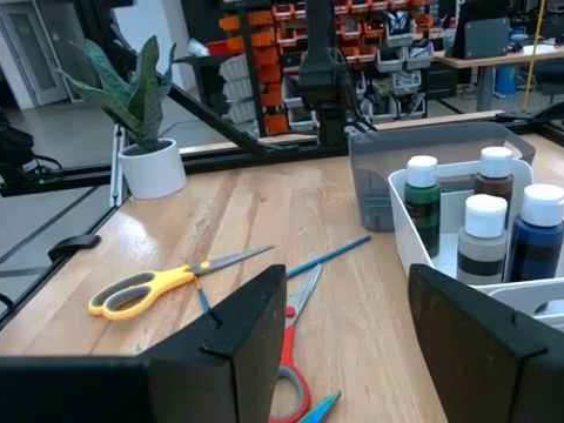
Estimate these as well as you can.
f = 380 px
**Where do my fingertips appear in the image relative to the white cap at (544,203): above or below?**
below

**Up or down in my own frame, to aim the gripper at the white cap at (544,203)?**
down

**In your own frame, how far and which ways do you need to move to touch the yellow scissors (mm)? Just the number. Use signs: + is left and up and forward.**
(184, -156, 237)

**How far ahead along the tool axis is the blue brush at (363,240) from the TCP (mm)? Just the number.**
294

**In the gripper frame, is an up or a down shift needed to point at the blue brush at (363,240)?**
down

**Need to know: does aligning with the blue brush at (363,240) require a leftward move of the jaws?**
no

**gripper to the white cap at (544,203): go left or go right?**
right

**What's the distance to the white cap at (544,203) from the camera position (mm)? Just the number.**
264

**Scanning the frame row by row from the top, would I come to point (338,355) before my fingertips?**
no

